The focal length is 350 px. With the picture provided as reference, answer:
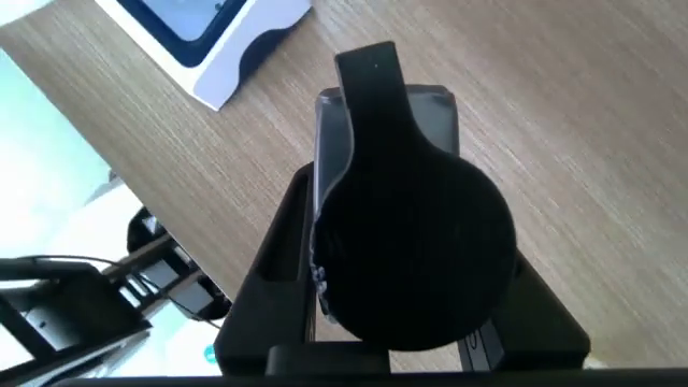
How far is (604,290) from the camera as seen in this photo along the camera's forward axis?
0.753ft

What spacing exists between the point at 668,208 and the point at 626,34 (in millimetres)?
115

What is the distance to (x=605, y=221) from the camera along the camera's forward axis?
0.750ft

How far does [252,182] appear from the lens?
0.842ft

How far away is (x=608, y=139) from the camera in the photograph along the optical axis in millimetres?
228

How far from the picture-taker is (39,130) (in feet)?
3.574

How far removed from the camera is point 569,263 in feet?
0.760

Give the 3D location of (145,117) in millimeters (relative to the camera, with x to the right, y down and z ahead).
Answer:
(-150, -55, 265)

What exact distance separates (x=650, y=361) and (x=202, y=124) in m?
0.346

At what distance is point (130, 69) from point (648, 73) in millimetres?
361

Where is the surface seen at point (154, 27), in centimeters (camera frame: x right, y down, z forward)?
(-11.0, -9.5, 20.3)

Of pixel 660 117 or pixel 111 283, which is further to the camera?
pixel 111 283

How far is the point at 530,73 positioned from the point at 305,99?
0.501 feet

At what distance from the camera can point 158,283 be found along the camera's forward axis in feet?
2.236

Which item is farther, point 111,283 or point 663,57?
point 111,283

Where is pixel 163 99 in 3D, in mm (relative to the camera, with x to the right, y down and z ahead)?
(-135, -69, 263)

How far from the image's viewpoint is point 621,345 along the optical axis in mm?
229

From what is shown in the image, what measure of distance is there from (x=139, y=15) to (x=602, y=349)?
1.175 ft

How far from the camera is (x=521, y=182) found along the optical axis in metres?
0.235

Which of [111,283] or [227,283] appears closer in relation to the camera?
[227,283]

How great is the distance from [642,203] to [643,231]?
18mm
